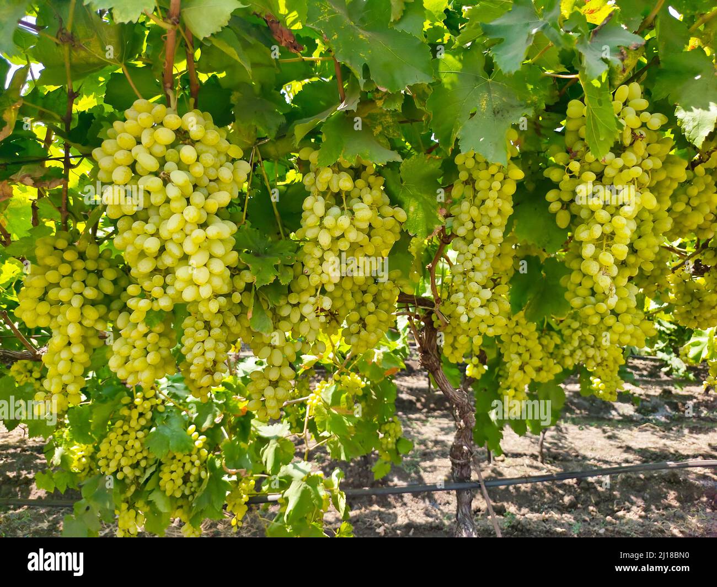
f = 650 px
**Does the ripe grape cluster at pixel <611, 229> fit in 2 in of space side to side?**
no

**Does the grape bunch at pixel <348, 251> fit in 6 in of space side to side?**
yes

**Does the large grape leaf at pixel <477, 99> fit in 10 in of space side to side?**
yes

**How far does the grape bunch at pixel <348, 251> extend at its longest (inches)? Round it. Leave out the unit.**
7

**I need the length of the ripe grape cluster at pixel <611, 229>. I need it in inches. Round it. Leave out the unit.**
12

**How far is the ripe grape cluster at pixel <611, 229> from where the picture was taken (inches)? Round it. Leave out the unit.**
24

